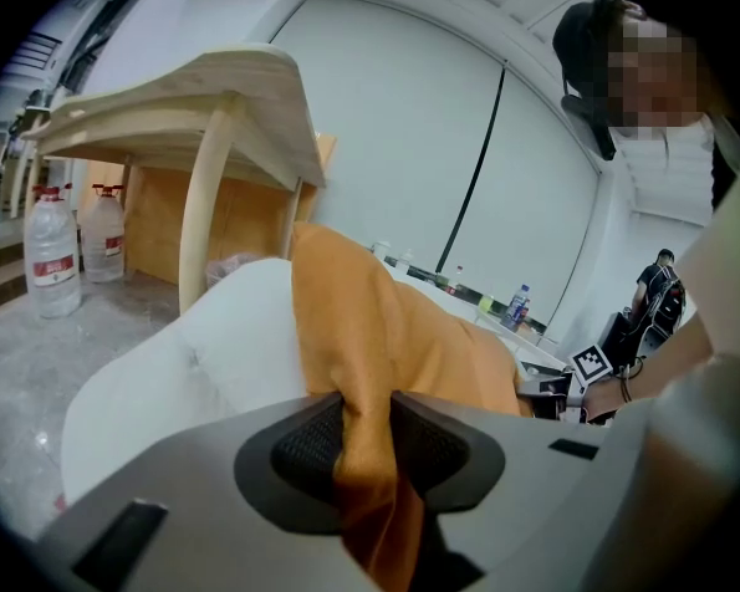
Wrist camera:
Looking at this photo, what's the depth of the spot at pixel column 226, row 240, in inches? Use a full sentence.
The camera is separated from the spot at pixel column 226, row 240 by 32.2 in.
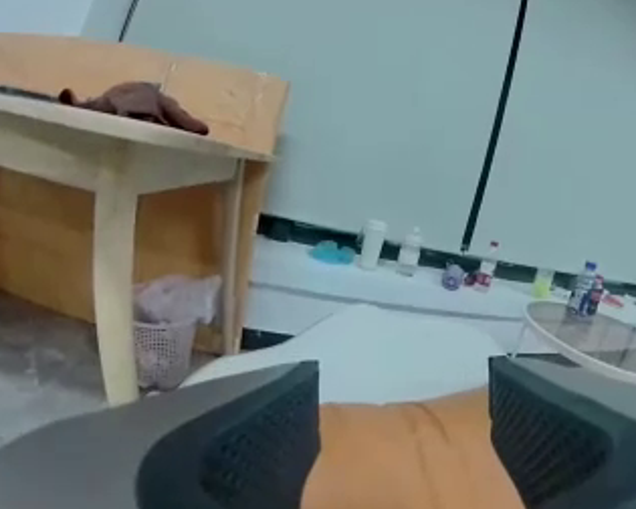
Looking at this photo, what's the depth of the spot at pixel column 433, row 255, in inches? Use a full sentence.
The camera is separated from the spot at pixel column 433, row 255 by 54.4 in.
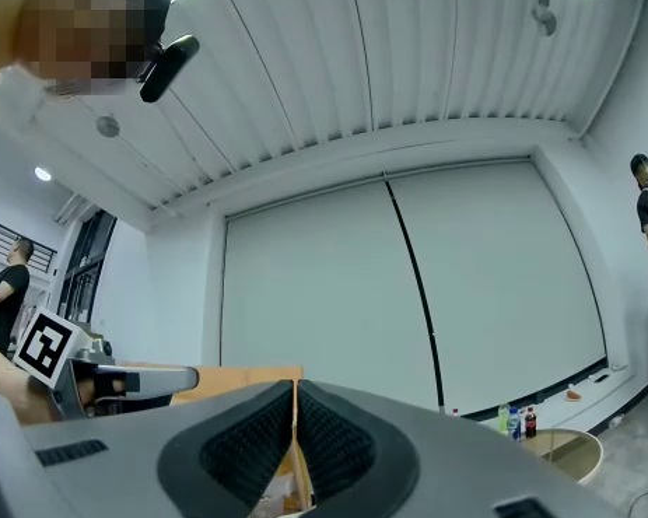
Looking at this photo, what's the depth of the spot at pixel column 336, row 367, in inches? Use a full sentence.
The camera is separated from the spot at pixel column 336, row 367 by 57.2 in.
